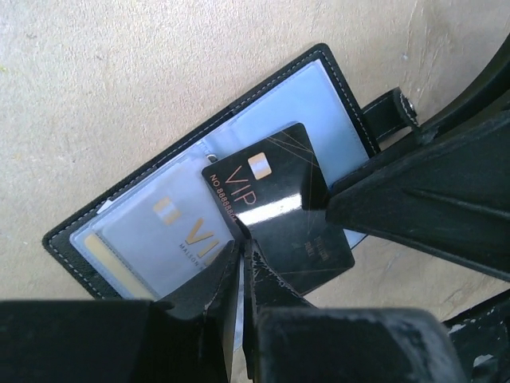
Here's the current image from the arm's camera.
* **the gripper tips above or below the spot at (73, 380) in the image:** Above.
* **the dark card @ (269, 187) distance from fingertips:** 0.03 m.
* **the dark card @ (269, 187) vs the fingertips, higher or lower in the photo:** Higher.
